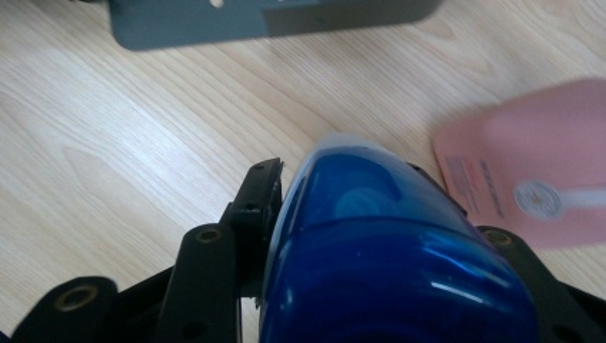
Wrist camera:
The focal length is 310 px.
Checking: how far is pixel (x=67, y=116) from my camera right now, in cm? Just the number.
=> 21
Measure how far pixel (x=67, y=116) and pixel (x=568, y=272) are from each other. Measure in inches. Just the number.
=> 14
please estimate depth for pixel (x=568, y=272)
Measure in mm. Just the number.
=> 213
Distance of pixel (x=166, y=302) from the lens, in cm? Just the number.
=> 6
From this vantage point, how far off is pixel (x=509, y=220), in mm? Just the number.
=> 143
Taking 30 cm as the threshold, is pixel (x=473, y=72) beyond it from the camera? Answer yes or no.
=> no
